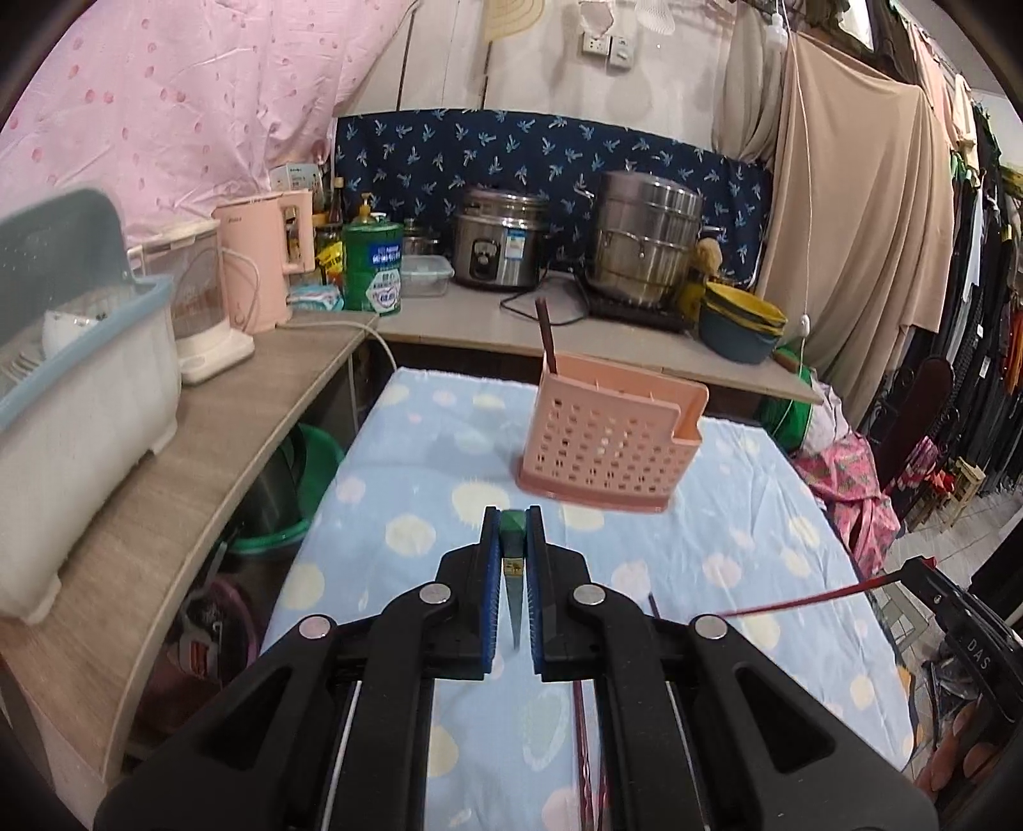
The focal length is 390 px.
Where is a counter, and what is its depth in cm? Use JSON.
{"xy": [192, 448], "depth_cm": 33.5}
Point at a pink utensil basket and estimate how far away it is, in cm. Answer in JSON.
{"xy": [608, 435], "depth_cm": 38.0}
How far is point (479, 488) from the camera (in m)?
0.42
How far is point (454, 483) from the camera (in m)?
0.42
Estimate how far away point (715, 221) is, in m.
1.04
